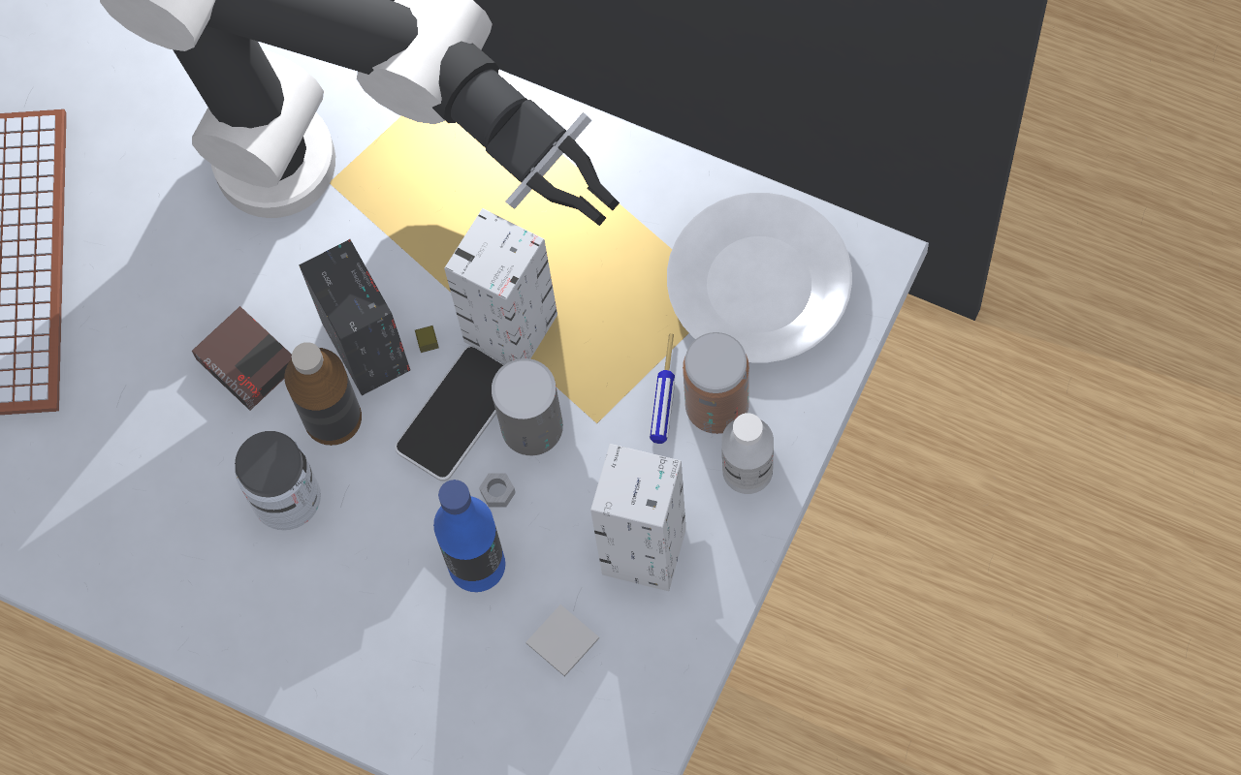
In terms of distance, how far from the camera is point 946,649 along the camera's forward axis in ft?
11.663

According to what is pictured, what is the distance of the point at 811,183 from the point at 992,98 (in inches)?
19.08

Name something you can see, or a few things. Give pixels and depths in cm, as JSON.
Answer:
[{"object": "nut", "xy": [493, 480], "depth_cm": 275.7}, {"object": "tile", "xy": [562, 640], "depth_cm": 269.9}]

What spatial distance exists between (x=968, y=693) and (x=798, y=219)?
95.1cm

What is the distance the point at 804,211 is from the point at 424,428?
473 mm

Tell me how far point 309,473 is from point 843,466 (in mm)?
1147

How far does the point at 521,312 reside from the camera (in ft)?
8.841

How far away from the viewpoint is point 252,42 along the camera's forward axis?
8.740 feet

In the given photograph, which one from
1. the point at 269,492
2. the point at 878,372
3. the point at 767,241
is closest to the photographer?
the point at 269,492

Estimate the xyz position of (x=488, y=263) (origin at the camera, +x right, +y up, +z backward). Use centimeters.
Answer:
(-13.3, 12.5, -263.8)

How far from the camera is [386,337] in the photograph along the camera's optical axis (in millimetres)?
2712

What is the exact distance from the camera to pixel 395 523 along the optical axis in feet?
9.047

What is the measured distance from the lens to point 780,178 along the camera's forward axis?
3.586 m

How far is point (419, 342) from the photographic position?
2807 millimetres

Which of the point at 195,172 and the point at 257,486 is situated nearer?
the point at 257,486

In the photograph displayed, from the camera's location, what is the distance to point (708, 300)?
2826 millimetres

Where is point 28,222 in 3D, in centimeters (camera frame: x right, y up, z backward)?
(-65.0, 18.2, -288.3)

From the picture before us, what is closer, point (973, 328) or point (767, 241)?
point (767, 241)
